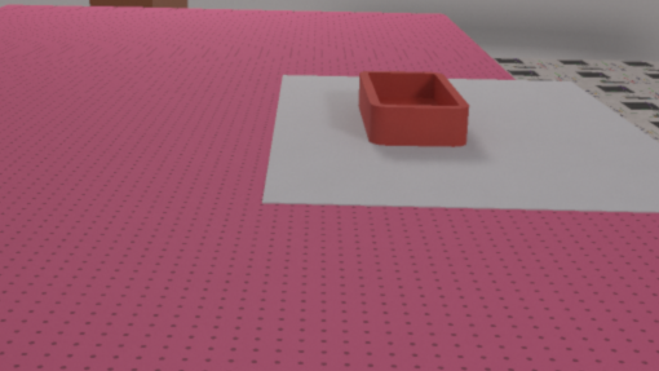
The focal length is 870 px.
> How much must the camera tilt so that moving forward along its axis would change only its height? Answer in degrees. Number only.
72
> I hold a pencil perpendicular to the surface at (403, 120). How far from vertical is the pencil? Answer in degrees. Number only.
90
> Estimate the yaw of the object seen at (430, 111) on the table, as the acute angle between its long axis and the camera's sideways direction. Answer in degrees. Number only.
88
